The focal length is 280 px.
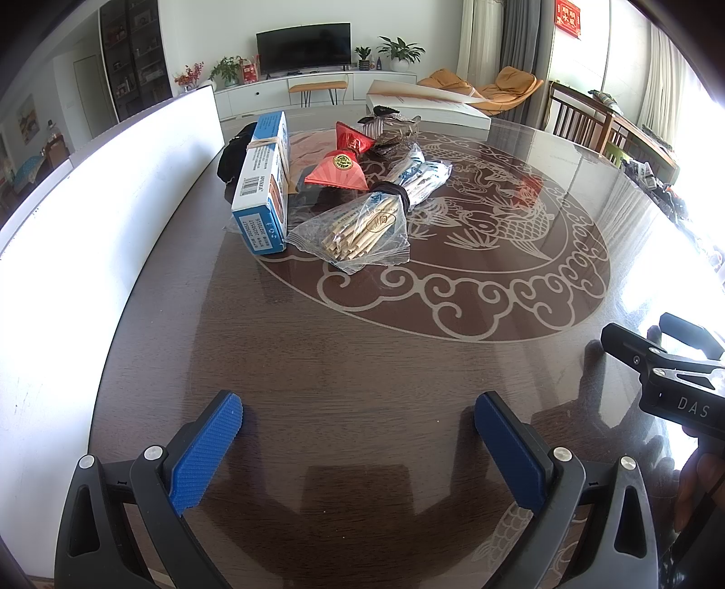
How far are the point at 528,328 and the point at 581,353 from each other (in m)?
0.041

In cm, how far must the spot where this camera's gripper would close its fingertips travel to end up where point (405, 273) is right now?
7.0

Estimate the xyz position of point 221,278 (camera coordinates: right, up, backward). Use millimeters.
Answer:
(-82, 22, -157)

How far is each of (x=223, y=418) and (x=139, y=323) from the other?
0.104 metres

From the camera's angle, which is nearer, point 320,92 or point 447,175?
point 447,175

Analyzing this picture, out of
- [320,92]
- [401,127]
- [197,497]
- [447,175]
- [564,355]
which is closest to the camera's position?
[197,497]

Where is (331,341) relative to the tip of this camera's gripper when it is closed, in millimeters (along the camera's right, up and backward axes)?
(-11, 21, -1)

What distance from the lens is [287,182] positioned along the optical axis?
0.631ft

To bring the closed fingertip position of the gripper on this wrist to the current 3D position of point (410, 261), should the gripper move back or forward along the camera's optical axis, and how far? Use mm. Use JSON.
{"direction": "forward", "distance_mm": 32}

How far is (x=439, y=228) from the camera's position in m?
0.183

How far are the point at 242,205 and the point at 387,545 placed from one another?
0.170 meters

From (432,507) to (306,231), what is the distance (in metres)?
0.150

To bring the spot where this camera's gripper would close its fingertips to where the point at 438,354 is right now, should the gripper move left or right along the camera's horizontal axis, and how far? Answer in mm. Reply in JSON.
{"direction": "right", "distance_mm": 39}

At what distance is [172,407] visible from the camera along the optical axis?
0.109 metres

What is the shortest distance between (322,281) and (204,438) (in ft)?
0.336

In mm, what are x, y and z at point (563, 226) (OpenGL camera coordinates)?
(192, 80, -195)

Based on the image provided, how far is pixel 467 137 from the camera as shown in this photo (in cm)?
31.7

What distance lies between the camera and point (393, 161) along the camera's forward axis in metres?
0.244

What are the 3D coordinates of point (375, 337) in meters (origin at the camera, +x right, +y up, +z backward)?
(0.010, -0.011, -0.132)

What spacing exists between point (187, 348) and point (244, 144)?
195mm

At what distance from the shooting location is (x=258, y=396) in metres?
0.115

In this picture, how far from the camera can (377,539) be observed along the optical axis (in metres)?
0.080

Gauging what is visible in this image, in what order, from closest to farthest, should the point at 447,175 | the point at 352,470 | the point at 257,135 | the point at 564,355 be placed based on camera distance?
the point at 352,470 < the point at 564,355 < the point at 257,135 < the point at 447,175

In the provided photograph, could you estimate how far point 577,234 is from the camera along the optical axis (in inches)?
7.50

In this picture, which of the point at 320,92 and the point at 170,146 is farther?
the point at 320,92

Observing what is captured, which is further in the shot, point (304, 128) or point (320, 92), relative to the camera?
point (320, 92)

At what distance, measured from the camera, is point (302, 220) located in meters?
0.183
